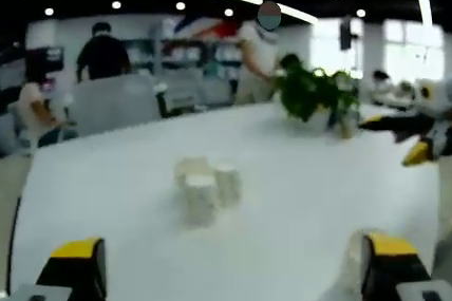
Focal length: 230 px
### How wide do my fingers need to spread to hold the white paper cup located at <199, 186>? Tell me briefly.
About 5.4cm.

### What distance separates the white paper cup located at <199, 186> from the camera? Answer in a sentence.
That's 36.1cm.

